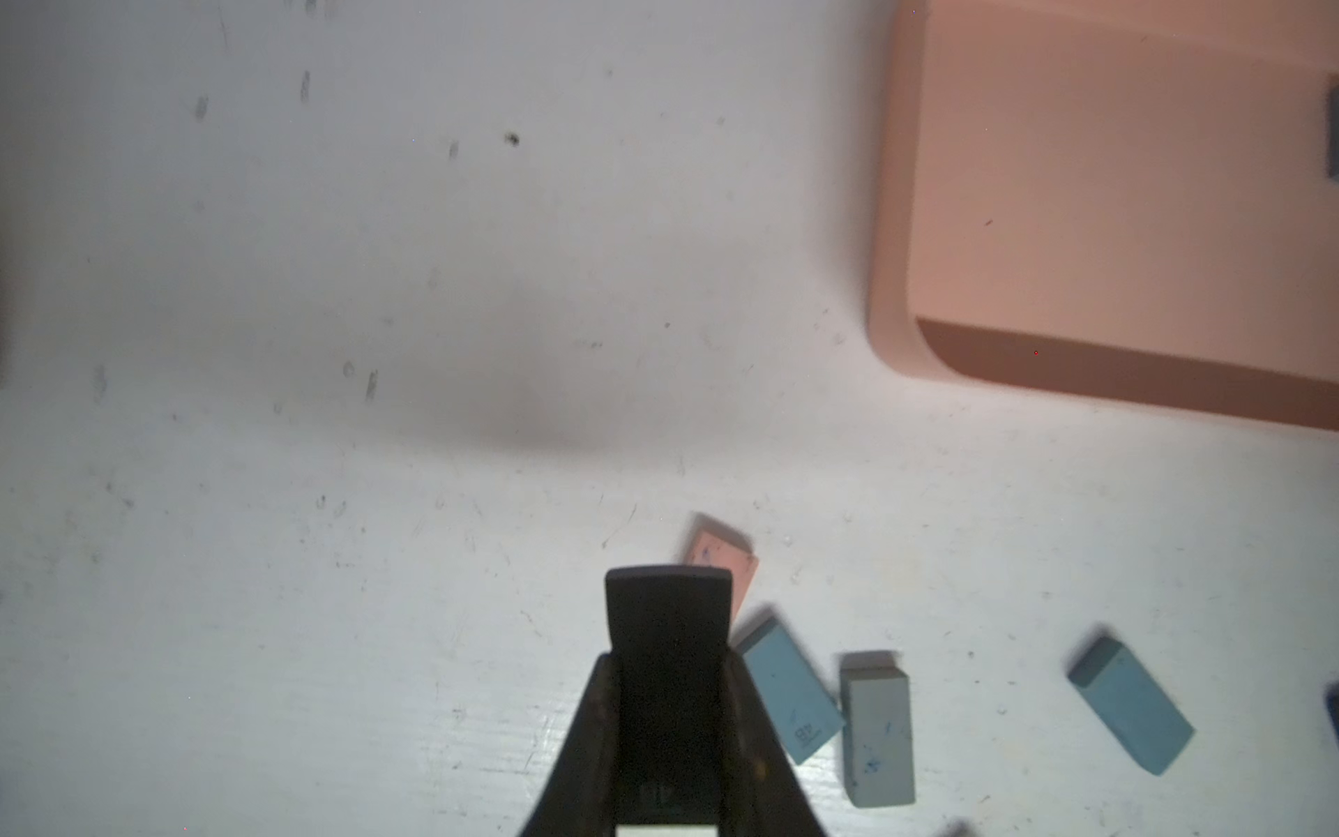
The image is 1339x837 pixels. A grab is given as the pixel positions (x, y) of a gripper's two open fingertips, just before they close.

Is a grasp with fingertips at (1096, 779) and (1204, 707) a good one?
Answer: Yes

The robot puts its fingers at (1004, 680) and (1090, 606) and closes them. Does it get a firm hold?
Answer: No

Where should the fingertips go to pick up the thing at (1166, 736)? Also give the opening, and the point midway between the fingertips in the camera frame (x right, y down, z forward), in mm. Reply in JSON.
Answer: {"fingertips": [[1086, 748], [1161, 661]], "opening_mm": 48, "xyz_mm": [191, 115, 196]}

